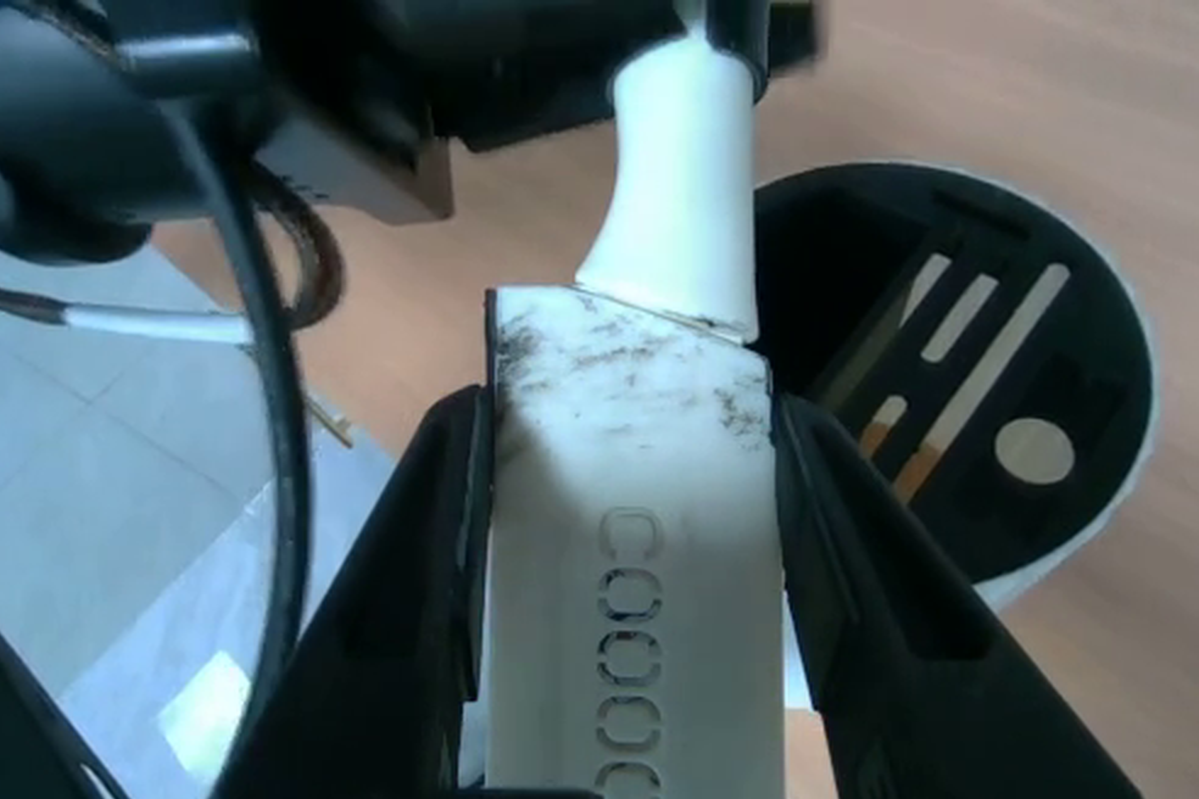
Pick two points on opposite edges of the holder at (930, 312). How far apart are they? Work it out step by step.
Actual span ≈ 13.4 cm
Endpoints: (794, 176), (1120, 502)
Apparent span = √((1120 − 794)² + (502 − 176)²) = 461 px
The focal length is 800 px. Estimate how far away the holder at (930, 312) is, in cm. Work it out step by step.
Distance from the camera = focal length × actual span ÷ apparent span = 800 × 13.4 ÷ 461 = 23.3 cm
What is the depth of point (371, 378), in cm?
51.6
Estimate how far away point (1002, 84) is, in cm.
52.8
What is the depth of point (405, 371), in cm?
51.2
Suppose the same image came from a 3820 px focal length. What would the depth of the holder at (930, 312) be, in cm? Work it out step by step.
Distance from the camera = focal length × actual span ÷ apparent span = 3820 × 13.4 ÷ 461 = 111.0 cm
